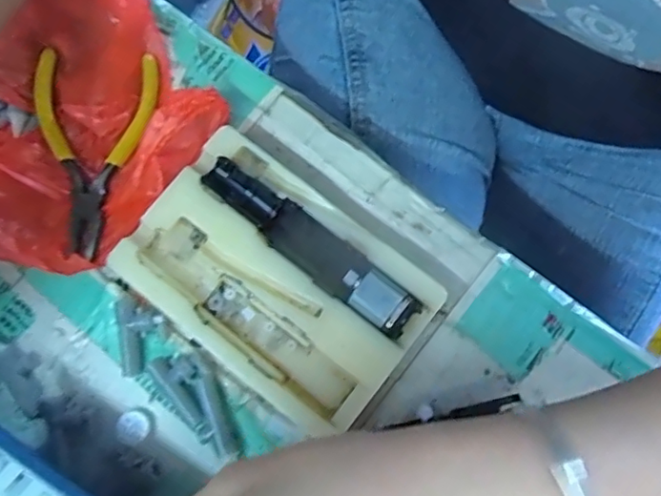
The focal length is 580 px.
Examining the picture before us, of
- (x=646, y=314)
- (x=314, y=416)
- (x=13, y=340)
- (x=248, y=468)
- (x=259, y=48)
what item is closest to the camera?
(x=248, y=468)

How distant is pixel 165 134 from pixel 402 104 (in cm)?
14.1

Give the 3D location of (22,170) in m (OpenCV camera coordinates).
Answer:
(-0.156, -0.039, 0.296)

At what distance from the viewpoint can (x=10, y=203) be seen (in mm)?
291

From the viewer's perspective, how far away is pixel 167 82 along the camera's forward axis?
31.8cm

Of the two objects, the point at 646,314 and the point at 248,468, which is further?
the point at 646,314

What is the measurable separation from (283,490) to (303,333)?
0.101 m

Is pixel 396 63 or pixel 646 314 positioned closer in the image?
pixel 396 63

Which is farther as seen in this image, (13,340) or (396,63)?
(396,63)

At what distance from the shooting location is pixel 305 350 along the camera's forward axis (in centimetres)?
26.9

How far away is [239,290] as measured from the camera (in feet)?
0.891

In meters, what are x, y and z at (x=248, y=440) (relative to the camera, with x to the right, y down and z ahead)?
(-0.039, 0.090, 0.273)

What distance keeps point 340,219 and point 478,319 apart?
8.2 centimetres

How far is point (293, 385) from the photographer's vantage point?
0.873 feet

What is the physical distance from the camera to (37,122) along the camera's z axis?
0.315 m

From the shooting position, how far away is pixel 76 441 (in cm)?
27.3

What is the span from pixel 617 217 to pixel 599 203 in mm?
15

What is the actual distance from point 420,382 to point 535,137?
20.4cm

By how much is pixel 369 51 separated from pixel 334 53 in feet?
0.072

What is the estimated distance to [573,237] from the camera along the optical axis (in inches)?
15.47

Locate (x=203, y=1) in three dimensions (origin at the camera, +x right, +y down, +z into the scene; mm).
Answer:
(-142, -275, 648)

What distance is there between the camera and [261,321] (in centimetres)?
27.1

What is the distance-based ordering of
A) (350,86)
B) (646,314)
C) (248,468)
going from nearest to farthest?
(248,468)
(350,86)
(646,314)
